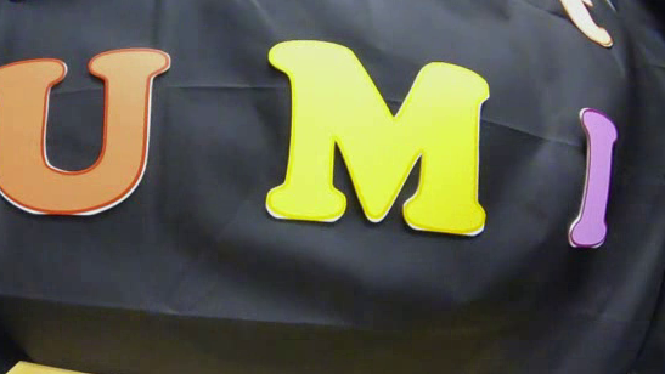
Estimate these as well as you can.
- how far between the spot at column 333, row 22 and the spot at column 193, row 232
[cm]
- About 42.0 centimeters.
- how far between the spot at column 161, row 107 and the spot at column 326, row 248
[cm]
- About 32.6 centimeters.
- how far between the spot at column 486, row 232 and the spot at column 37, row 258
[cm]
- About 71.8 centimeters.
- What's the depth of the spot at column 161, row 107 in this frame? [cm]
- About 51.0 centimeters.
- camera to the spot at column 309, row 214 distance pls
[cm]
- About 54.3 centimeters.
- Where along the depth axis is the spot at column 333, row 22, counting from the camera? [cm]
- About 55.5 centimeters.
